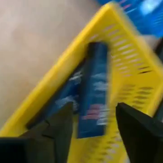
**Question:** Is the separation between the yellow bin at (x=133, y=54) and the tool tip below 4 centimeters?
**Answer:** No

